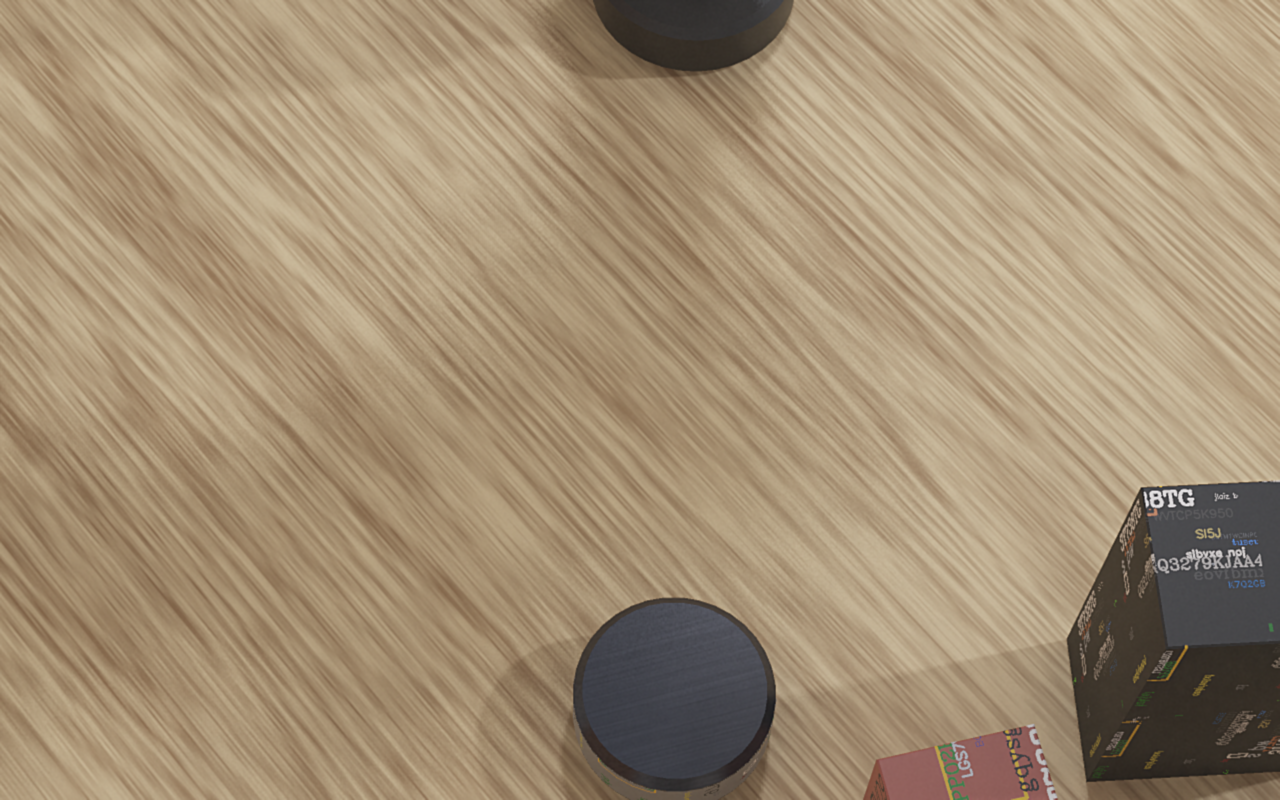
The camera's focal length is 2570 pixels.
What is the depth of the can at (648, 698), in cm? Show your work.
Real size ≈ 8.4 cm
Opposite edges: (573, 698), (775, 698)
Size in pixels = 775 − 573 = 202 px
Distance from the camera = focal length × real size ÷ size in pixels = 2570 × 8.4 ÷ 202 = 106.9 cm
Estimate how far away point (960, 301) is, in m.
1.187
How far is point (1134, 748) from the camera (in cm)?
104.9
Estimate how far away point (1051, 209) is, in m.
1.209
